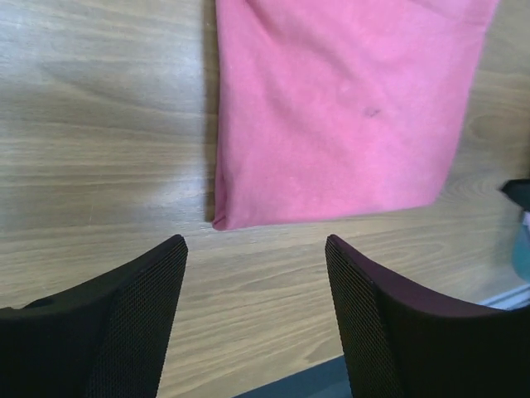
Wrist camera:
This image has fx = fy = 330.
Fingertips to the pink cloth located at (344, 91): how far?
[A] 0.150 m
[B] 0.296 m
[C] 0.583 m
[D] 1.150 m
-> [A]
